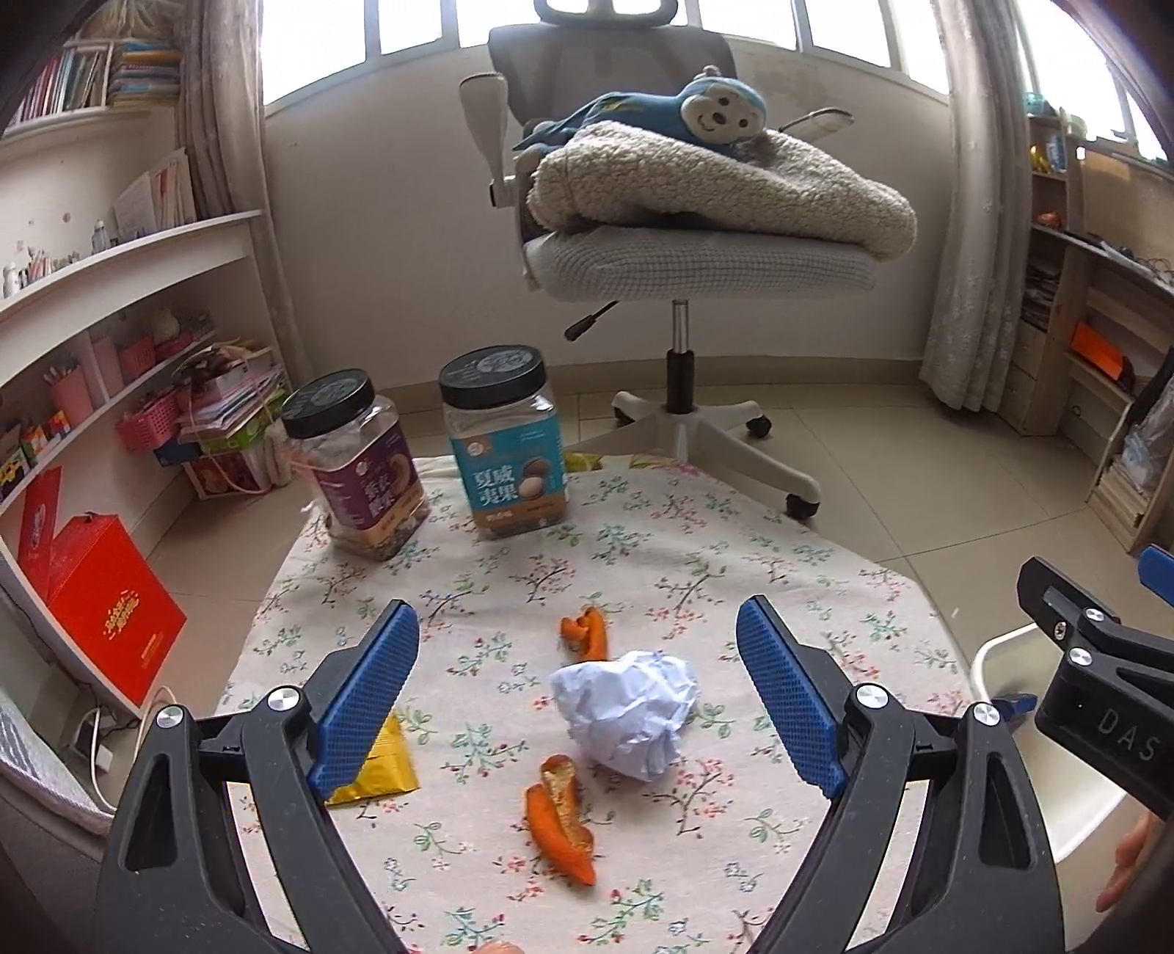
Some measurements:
Pushing the blue label to the yellow snack wrapper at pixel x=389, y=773 moves it, in depth from the camera, closer
The way the blue label must go, vertically in the frame, to land at the yellow snack wrapper is down.
Centring the yellow snack wrapper horizontally in the photo means moving it to the right.
